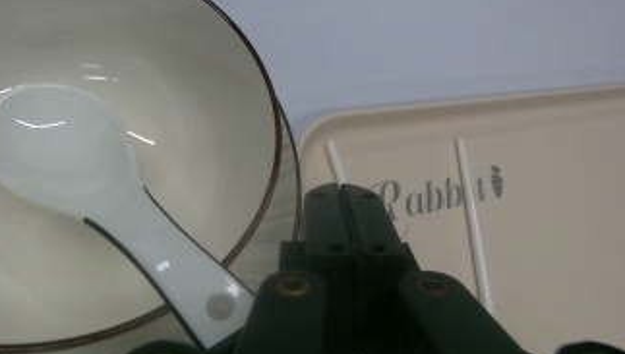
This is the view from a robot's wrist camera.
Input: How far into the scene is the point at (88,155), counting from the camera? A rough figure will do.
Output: 142 millimetres
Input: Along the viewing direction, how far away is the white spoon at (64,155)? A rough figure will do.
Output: 139 millimetres
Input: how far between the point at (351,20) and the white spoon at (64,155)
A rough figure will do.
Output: 182 millimetres
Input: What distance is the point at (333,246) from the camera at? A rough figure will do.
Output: 83 millimetres
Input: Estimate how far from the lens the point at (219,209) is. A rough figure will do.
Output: 169 millimetres
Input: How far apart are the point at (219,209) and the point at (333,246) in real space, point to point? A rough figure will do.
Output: 96 millimetres
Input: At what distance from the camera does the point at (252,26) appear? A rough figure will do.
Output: 230 millimetres
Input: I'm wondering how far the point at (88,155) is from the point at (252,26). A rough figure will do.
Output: 124 millimetres
